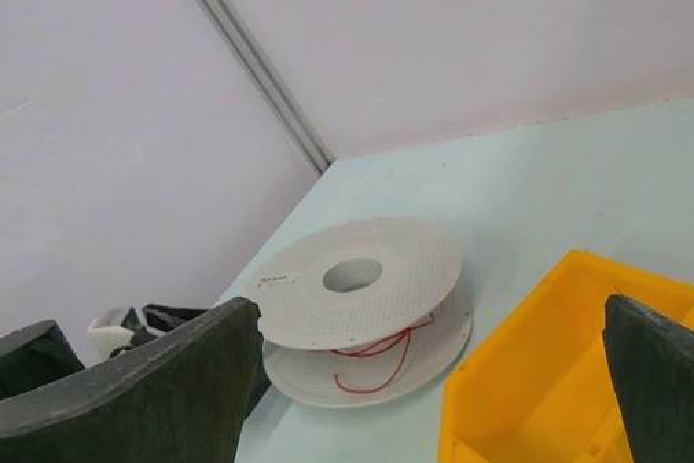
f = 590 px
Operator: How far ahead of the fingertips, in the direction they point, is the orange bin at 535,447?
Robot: 7.1 cm.
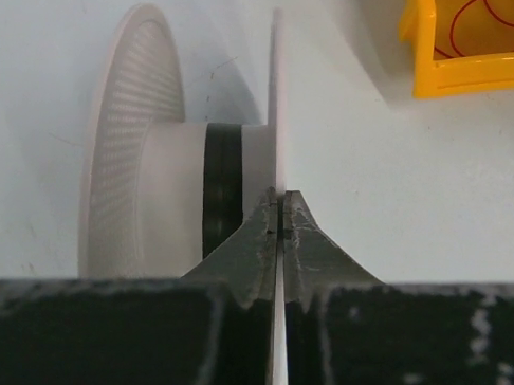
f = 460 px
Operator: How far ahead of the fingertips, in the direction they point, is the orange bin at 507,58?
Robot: 15.3 cm.
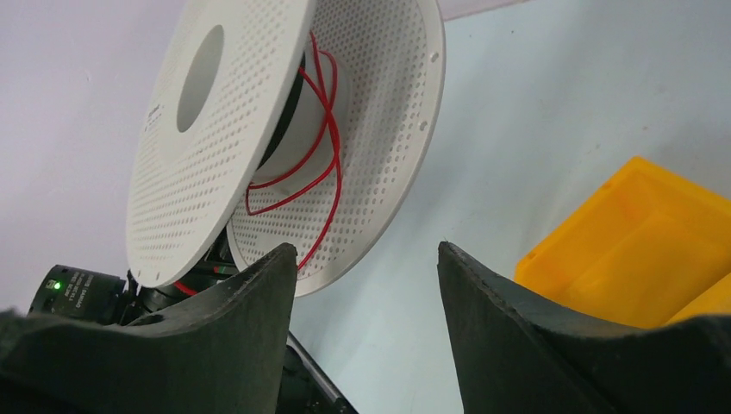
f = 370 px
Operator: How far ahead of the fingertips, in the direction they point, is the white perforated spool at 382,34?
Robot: 11.4 cm.
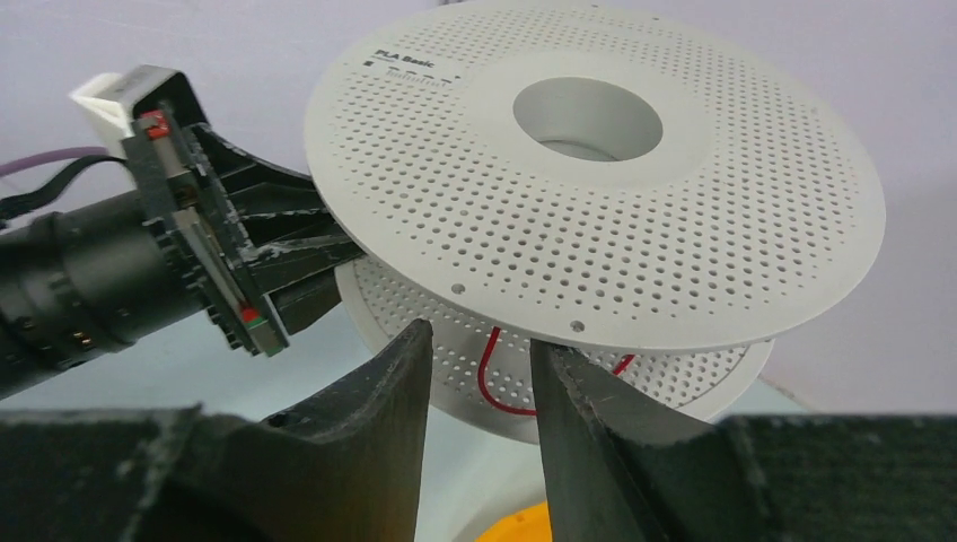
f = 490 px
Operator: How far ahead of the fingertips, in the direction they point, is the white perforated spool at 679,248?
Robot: 1.0 cm.
